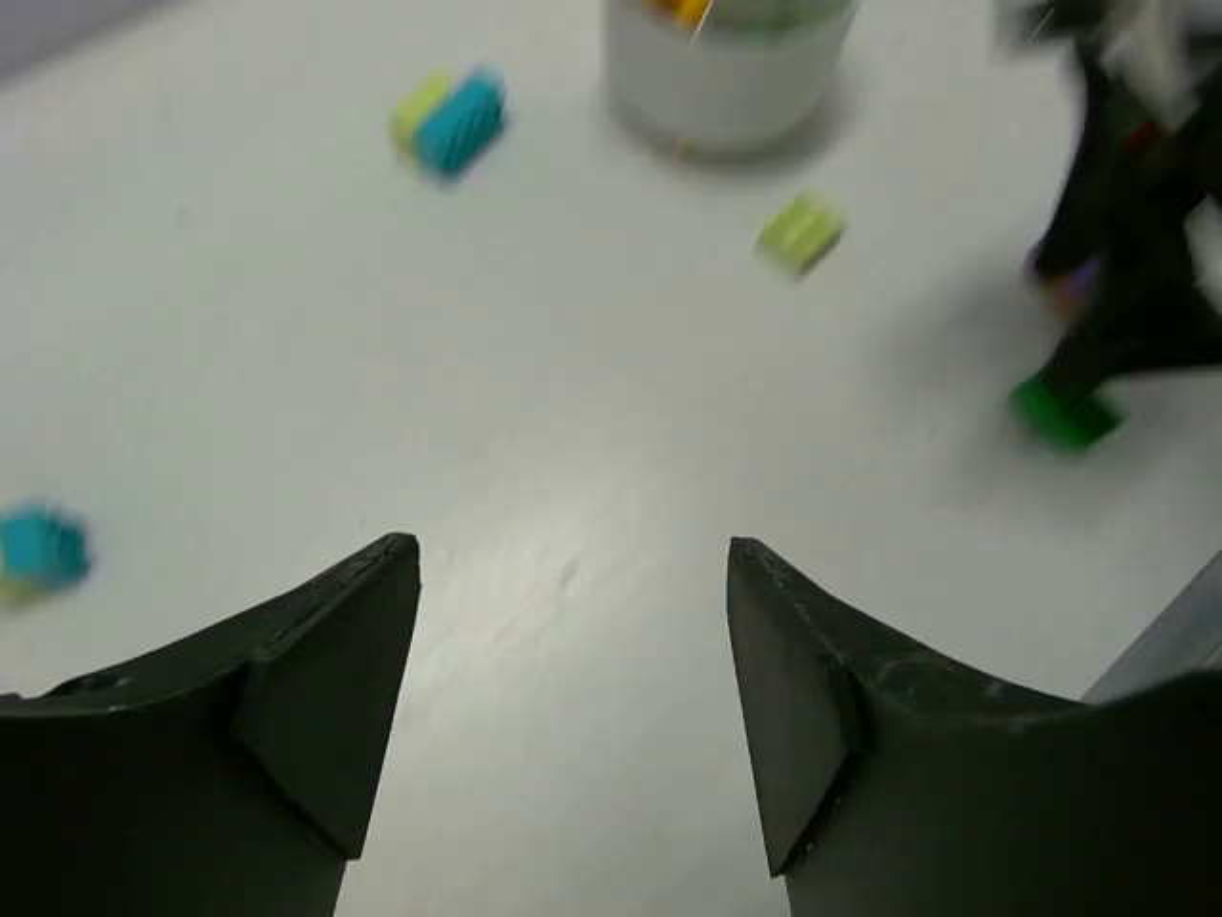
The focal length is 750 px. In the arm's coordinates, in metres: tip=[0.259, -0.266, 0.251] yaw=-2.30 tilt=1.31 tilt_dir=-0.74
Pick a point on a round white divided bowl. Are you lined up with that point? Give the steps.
Round white divided bowl: pixel (728, 90)
Spot straight below the gripper: (563, 699)
Gap right in the image: about 0.082 m
Gap up in the image: about 0.315 m
Image right, in the arm's axes = (cos(yaw), sin(yaw)) = (cos(-2.30), sin(-2.30)) = (-0.666, -0.746)
Image up, in the arm's axes = (-sin(yaw), cos(yaw)) = (0.746, -0.666)
Move = gap right * image right + gap up * image up = 0.082 * (-0.666, -0.746) + 0.315 * (0.746, -0.666) = (0.180, -0.271) m
Goal = tip + move = (0.259, -0.266) + (0.180, -0.271) = (0.439, -0.537) m
Length of the move = sqrt(0.180^2 + (-0.271)^2) = 0.325 m
Lined up (within 0.02 m)? 0.325 >= 0.02, so no
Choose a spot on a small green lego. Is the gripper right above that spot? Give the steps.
Small green lego: pixel (808, 228)
Spot straight below the gripper: (563, 699)
Gap right in the image: about 0.137 m
Gap up in the image: about 0.264 m
Image right, in the arm's axes = (cos(yaw), sin(yaw)) = (cos(-2.30), sin(-2.30)) = (-0.666, -0.746)
Image up, in the arm's axes = (-sin(yaw), cos(yaw)) = (0.746, -0.666)
Move = gap right * image right + gap up * image up = 0.137 * (-0.666, -0.746) + 0.264 * (0.746, -0.666) = (0.106, -0.278) m
Goal = tip + move = (0.259, -0.266) + (0.106, -0.278) = (0.365, -0.544) m
Length of the move = sqrt(0.106^2 + (-0.278)^2) = 0.298 m
Lined up (within 0.02 m)? 0.298 >= 0.02, so no
